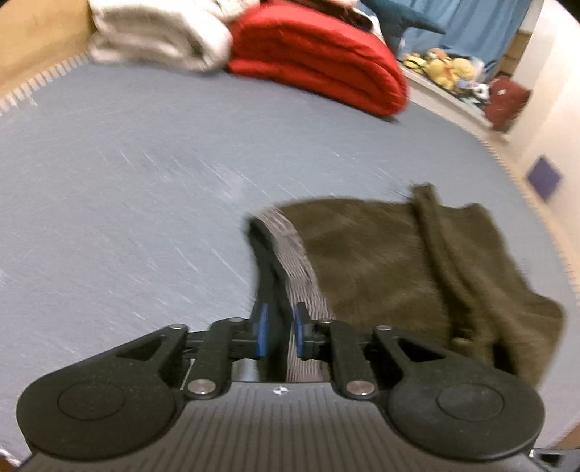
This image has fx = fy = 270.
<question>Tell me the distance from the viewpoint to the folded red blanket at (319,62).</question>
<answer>The folded red blanket at (319,62) sits about 65.7 centimeters away.</answer>
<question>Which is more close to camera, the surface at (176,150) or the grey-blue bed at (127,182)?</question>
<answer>Closer: the grey-blue bed at (127,182)</answer>
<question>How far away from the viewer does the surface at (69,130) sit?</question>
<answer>It's about 39.4 centimeters away.</answer>
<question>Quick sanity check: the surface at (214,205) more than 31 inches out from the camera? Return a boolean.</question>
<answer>False</answer>
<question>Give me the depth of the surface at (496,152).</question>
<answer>Somewhere near 115.7 centimeters.</answer>
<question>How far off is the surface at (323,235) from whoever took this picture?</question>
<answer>That's 35.5 centimeters.</answer>
